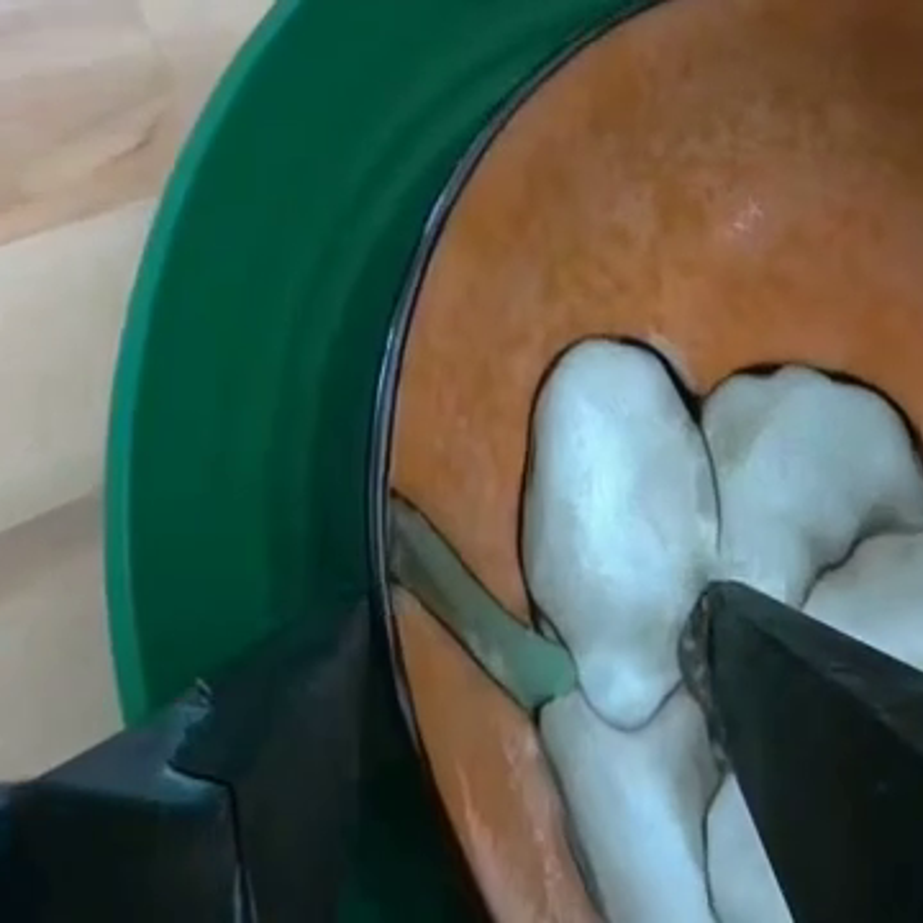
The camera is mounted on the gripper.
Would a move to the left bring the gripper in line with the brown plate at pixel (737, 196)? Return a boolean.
False
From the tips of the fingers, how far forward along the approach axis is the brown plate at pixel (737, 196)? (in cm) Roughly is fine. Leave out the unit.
7
